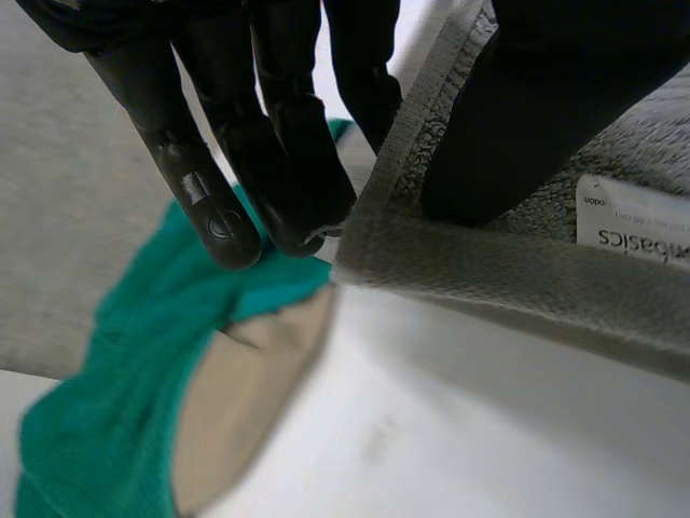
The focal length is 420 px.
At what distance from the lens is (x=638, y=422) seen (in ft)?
0.473

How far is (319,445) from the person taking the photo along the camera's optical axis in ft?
0.819

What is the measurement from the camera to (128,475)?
32.3 cm

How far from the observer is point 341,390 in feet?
0.833

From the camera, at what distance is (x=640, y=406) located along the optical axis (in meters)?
0.145

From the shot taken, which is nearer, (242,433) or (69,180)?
(242,433)

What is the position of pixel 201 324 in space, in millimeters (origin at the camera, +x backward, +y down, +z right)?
(-348, 51, -119)

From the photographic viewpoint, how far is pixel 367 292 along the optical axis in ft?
0.891

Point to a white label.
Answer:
(636, 231)

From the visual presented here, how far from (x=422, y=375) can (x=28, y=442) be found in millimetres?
385

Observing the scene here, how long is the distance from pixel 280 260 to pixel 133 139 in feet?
1.429

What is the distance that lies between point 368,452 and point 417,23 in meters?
0.329

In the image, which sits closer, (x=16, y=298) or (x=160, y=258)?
(x=160, y=258)

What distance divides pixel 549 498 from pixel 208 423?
0.222 m

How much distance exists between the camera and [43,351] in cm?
63.5

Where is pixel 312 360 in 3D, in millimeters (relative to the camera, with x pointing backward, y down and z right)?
(-285, 66, -23)

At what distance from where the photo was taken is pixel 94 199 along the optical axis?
621 mm

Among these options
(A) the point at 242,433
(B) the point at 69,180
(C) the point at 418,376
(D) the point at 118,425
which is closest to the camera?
(C) the point at 418,376
